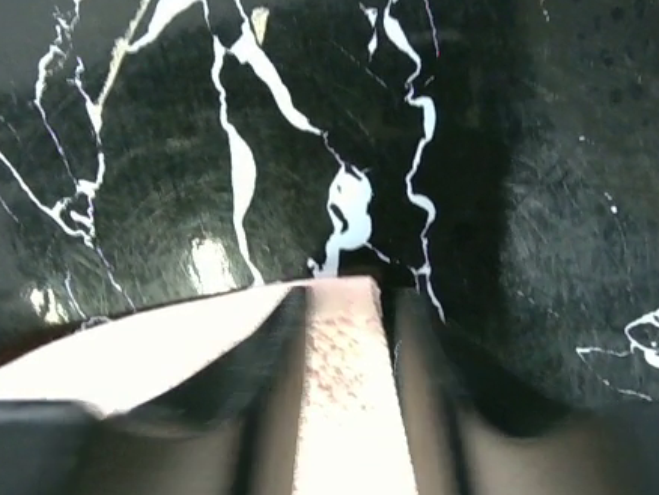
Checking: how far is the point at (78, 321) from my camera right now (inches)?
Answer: Roughly 6.5 in.
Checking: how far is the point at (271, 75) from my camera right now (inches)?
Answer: Roughly 5.6 in.
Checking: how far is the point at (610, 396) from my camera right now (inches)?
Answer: Roughly 6.0 in.
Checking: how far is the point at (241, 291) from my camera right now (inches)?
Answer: Roughly 6.2 in.
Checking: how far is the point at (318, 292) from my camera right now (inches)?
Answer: Roughly 6.0 in.
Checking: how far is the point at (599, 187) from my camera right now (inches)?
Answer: Roughly 5.4 in.
